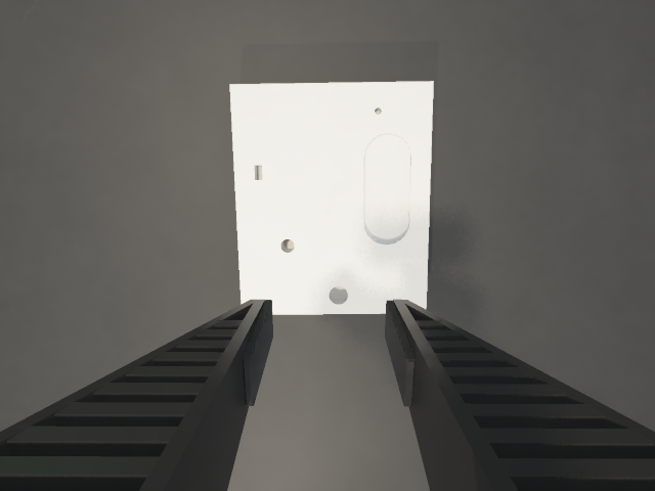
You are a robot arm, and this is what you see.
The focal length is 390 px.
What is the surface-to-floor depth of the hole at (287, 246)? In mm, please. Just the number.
15
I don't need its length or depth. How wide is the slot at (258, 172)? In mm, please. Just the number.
5
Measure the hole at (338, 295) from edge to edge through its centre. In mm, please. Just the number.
13
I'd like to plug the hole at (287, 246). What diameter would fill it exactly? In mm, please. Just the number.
9
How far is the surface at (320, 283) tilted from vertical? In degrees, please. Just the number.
90
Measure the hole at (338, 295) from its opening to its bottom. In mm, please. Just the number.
8
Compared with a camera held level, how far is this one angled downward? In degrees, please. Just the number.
80
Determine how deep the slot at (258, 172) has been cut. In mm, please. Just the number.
8
